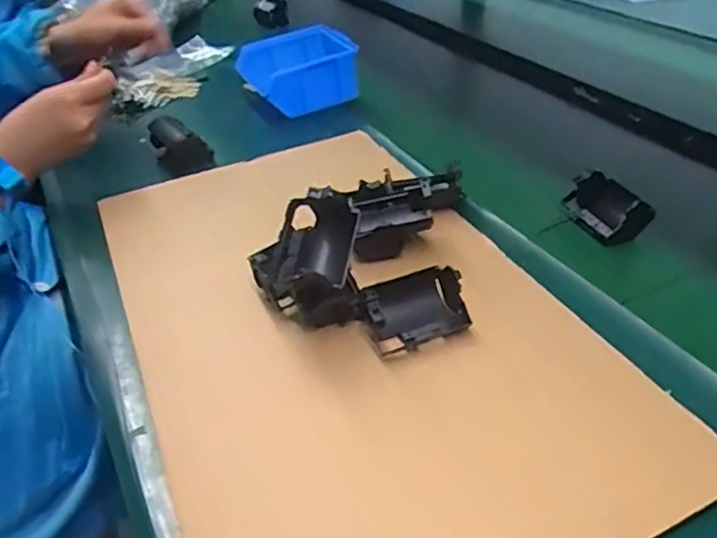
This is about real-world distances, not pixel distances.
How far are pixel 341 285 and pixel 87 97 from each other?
1.148 ft

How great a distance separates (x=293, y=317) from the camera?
0.48 metres

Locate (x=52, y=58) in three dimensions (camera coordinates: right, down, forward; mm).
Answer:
(-389, -267, 784)

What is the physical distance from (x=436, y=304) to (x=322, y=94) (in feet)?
1.34

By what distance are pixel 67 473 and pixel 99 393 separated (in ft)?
0.48

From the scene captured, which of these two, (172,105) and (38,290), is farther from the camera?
(172,105)

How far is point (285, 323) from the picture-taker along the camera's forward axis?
47.8 cm

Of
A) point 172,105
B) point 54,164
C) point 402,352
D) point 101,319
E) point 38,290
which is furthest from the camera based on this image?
point 172,105

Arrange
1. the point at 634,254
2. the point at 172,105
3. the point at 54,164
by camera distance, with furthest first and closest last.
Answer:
the point at 172,105, the point at 54,164, the point at 634,254

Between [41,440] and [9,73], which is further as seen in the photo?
[9,73]

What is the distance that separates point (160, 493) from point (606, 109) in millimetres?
671

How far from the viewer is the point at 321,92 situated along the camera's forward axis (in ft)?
2.53

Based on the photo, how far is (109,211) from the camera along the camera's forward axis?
0.63 m

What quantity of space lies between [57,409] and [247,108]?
468mm

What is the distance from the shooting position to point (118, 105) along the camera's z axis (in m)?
0.83

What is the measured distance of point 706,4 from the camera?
1214mm

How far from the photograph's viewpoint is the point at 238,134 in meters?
0.91

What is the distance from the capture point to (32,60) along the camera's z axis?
0.78m

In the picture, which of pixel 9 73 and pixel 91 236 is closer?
pixel 91 236

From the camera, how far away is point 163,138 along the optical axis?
2.327 ft

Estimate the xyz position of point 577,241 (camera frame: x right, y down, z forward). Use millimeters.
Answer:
(203, -26, 577)

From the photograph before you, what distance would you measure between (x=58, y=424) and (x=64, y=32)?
0.45 metres

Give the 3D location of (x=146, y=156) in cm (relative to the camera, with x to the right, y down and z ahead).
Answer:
(-24.5, -13.0, 71.7)
